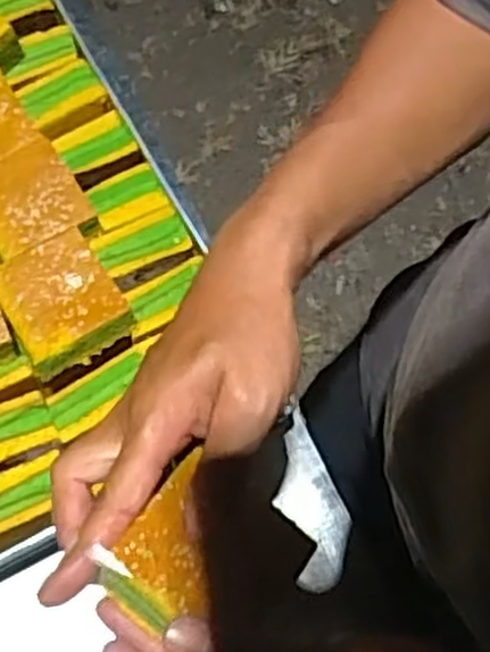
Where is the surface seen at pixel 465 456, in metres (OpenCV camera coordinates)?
(0.102, 0.061, 0.404)

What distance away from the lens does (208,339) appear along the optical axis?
14.02 inches

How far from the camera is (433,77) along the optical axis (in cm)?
41.7

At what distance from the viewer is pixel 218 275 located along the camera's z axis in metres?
0.38

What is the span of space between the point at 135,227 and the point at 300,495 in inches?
9.24

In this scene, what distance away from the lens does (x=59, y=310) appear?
21.81 inches

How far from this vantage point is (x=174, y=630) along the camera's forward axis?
0.33 metres

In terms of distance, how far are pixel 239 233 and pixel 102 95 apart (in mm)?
318

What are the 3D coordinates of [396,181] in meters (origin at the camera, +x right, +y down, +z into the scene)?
(0.075, -0.072, 0.429)

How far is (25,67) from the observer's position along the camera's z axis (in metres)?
0.66

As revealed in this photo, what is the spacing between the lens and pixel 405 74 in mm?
414

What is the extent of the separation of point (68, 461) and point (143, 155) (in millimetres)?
322

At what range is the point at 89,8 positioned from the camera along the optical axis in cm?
178.6

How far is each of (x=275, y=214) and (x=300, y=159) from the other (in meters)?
0.03

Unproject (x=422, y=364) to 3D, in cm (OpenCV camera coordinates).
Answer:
(8.7, 1.9, 42.4)

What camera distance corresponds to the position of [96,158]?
63.2cm
